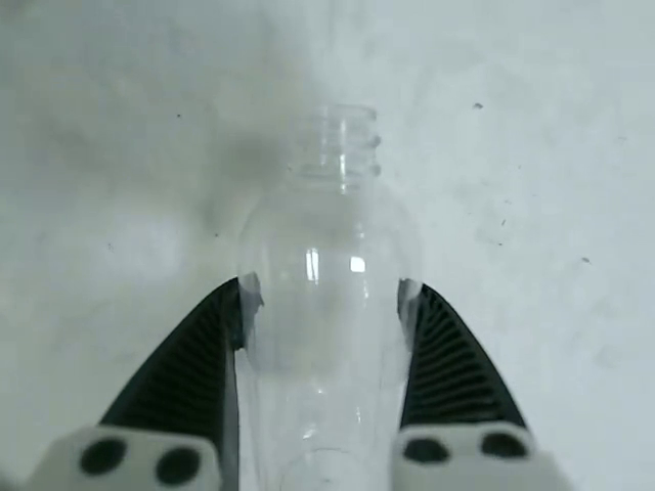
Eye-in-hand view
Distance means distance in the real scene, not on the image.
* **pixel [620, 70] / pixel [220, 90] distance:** 115 mm
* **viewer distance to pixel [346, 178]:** 139 mm
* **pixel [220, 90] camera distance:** 130 mm
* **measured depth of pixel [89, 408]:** 168 mm
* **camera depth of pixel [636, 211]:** 149 mm
